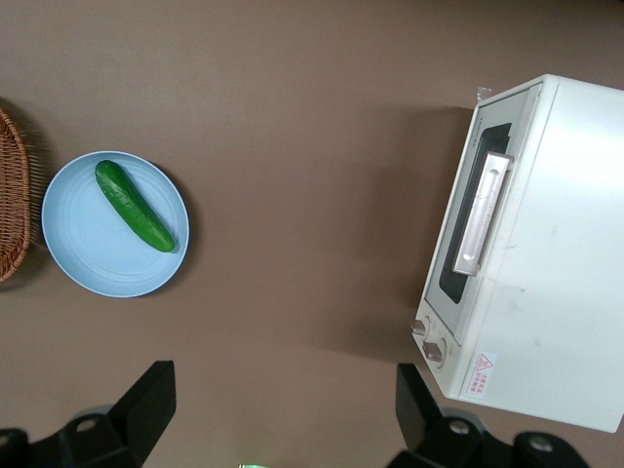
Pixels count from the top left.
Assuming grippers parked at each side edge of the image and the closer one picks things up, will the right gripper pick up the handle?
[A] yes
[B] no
[A] yes
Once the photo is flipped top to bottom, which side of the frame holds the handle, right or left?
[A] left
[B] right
[B] right
